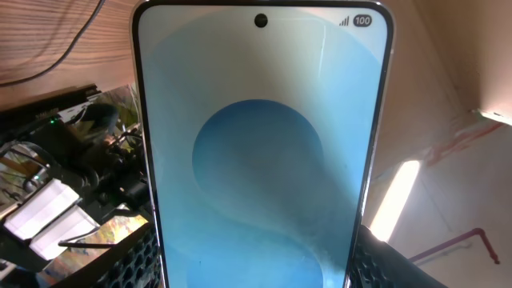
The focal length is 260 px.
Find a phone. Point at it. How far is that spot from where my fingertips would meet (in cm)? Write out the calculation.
Where the fingertips would meet: pixel (253, 236), depth ≈ 9.5 cm
Phone: pixel (262, 71), depth ≈ 7.1 cm
Ahead = object depth − fingertip depth = 7.1 − 9.5 = -2.4 cm
Right of the fingertips ≈ 0.2 cm
Down from the fingertips ≈ -5.4 cm
Total distance = √(ahead² + right² + down²) = √((-2.4)² + 0.2² + (-5.4)²) = 5.9 cm
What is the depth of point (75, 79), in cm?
43.7
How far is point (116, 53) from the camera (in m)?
0.463
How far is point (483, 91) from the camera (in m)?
0.806
